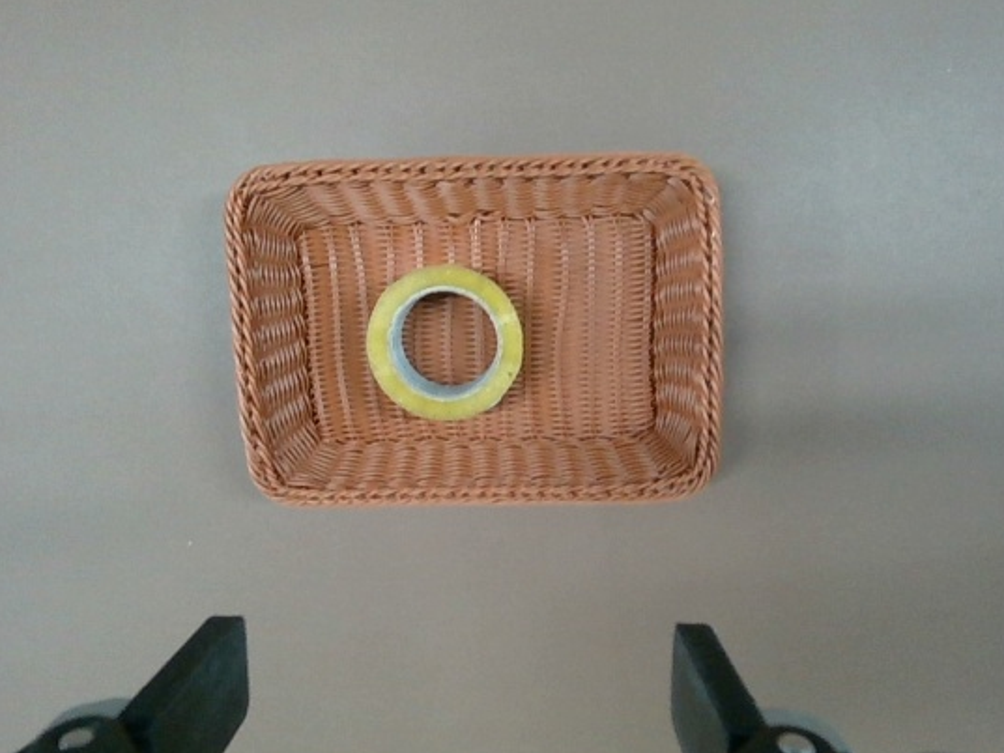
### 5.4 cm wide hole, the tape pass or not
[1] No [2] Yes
[1]

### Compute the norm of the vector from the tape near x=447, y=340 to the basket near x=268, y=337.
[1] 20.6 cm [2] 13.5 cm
[2]

